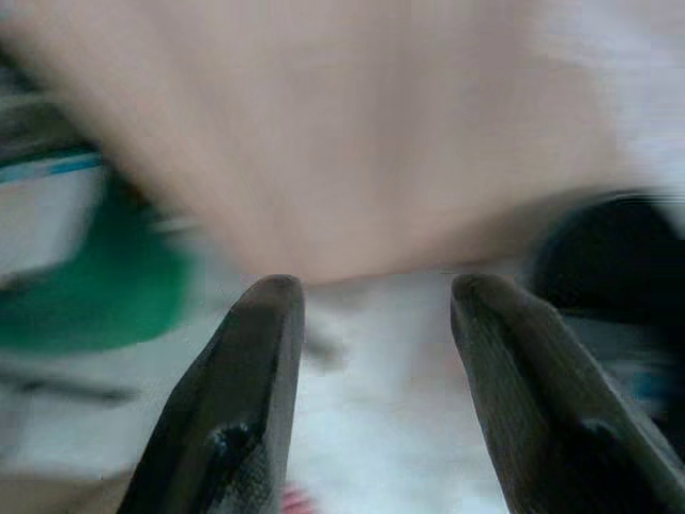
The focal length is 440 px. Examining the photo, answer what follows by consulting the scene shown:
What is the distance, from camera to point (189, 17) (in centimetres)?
27.8

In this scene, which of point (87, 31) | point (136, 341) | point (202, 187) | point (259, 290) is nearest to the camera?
point (259, 290)

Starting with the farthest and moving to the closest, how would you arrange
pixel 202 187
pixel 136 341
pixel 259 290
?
pixel 136 341, pixel 202 187, pixel 259 290

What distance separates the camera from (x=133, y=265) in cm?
77.3

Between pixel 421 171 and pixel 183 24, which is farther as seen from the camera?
pixel 421 171

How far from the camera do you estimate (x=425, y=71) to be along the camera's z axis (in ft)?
1.119

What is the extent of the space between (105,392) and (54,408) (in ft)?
0.326

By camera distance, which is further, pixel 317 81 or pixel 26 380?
pixel 26 380

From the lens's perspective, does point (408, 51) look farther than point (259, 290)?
Yes

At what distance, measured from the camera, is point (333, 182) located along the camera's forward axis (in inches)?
17.79

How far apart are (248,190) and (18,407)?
71.3cm

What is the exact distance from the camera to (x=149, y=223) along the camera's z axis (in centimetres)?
84.3

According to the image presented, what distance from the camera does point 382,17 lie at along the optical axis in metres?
0.295

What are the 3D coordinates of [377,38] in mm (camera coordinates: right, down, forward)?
(22, -155, 309)

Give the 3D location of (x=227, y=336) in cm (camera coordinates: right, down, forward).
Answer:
(-1.9, 1.3, 7.0)

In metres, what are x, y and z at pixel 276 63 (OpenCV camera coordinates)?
(-0.051, -0.140, 0.316)

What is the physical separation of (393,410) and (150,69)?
1.836ft

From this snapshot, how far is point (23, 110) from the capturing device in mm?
835

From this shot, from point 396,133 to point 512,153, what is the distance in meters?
0.133

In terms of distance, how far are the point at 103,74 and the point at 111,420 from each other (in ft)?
2.228

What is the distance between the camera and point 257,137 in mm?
380

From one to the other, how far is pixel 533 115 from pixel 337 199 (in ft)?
0.686

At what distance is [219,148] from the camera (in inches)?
15.18
